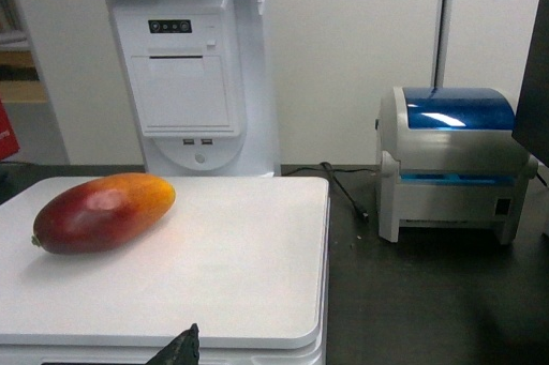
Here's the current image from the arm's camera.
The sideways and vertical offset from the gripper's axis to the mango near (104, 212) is 7.8 in left and 3.3 in down.
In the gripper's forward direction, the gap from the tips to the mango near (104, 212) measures 9.4 in.
